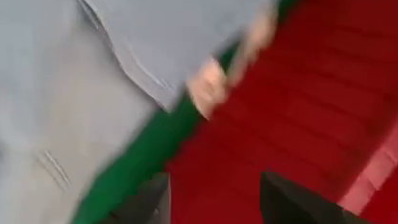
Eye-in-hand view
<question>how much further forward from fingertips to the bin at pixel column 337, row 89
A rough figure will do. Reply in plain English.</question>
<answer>Looks like 24 cm.</answer>
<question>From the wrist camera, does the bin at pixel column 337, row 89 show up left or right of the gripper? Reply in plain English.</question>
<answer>My answer: right.</answer>
